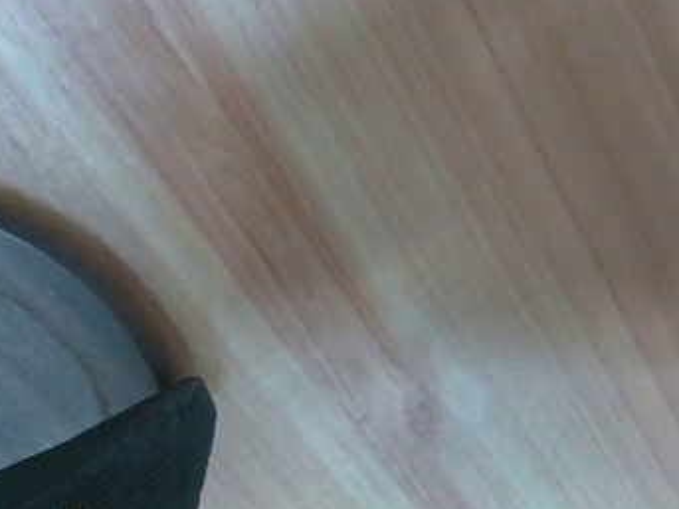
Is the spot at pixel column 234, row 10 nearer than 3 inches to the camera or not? No
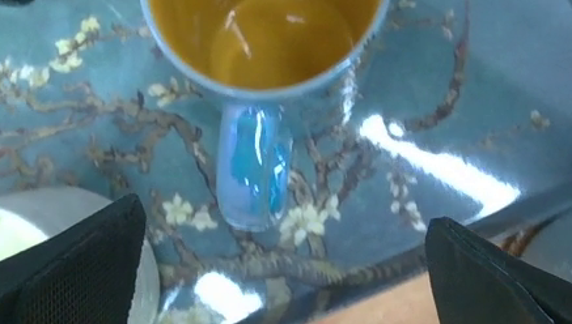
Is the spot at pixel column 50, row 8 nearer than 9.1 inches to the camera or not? No
